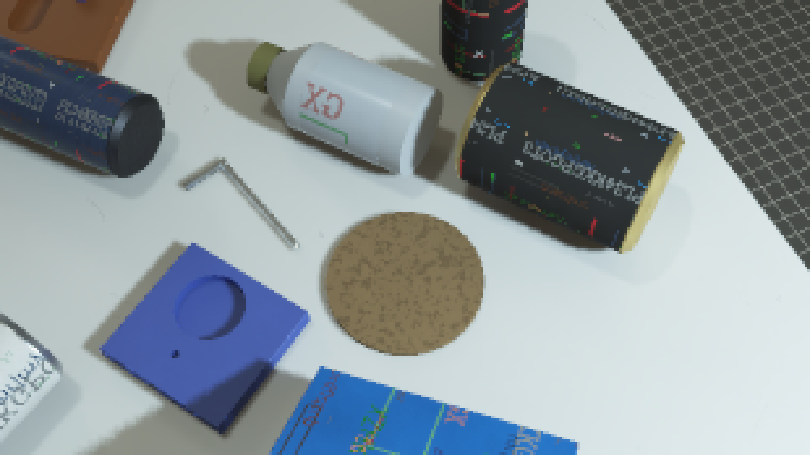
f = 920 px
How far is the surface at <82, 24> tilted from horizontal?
0°
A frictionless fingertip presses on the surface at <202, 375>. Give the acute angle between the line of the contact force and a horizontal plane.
90°
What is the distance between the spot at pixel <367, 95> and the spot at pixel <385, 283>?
10.8cm
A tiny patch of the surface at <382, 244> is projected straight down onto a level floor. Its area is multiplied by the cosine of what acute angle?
0°
